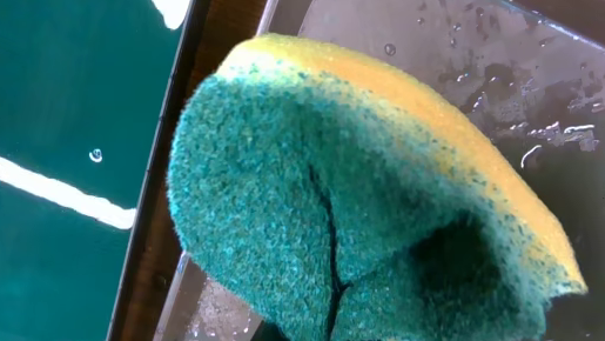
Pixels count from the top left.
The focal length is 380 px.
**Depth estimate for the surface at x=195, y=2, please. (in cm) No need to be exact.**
14 cm

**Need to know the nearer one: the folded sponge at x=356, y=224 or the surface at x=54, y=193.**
The folded sponge at x=356, y=224

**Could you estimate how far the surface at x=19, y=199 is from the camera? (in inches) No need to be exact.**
7 in

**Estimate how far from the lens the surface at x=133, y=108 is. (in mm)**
161 mm

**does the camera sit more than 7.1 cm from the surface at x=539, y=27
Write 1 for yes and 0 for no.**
1

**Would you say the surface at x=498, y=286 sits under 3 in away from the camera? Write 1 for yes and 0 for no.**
1

